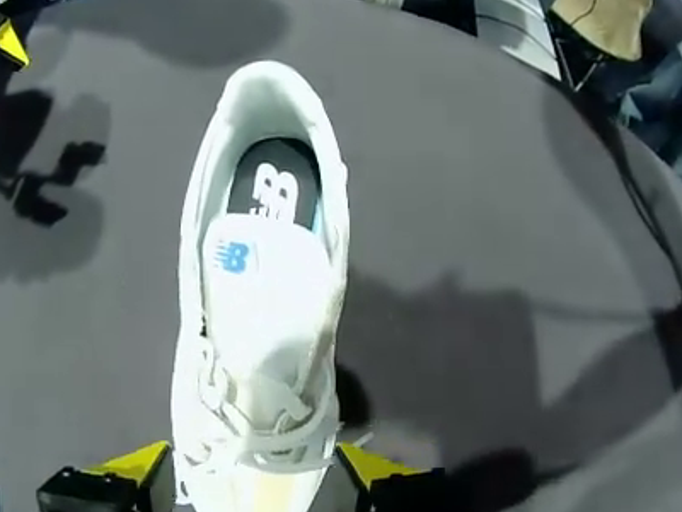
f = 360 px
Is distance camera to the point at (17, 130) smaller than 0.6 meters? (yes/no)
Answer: Yes
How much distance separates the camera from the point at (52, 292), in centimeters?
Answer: 23.2
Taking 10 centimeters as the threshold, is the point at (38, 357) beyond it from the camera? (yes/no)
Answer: Yes
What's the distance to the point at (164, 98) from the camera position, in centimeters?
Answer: 28.1
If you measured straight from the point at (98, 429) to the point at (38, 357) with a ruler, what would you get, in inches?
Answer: 3.4
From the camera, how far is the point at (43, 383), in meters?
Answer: 0.213
